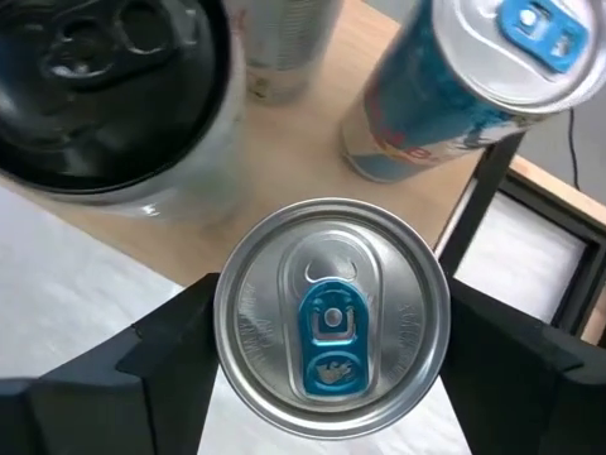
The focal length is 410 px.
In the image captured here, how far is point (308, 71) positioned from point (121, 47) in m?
0.138

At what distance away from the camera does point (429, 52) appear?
11.0 centimetres

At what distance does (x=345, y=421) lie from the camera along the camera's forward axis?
87 mm

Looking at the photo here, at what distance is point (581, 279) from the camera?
399mm

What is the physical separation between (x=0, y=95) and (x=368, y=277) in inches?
3.14

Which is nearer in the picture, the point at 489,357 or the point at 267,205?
the point at 489,357

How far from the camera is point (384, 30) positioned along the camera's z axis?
0.803 feet

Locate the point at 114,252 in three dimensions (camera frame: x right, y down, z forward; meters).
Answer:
(-0.169, 0.022, 0.364)

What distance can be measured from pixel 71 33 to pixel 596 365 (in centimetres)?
10.3

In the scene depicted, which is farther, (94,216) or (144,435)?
(94,216)

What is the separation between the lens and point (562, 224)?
1.321 feet

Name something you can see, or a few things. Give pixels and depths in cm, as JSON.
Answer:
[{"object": "similar blue can", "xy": [499, 76], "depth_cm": 10.8}, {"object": "silver-and-blue canned beverage", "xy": [332, 315], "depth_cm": 8.9}]

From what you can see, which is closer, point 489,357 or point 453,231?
point 489,357

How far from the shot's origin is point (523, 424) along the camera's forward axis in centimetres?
6.9

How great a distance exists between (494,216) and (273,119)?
272 millimetres

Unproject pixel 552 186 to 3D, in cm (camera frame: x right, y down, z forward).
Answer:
(24.4, -4.0, 40.6)

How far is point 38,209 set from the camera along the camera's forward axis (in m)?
0.358

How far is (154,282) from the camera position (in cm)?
36.6
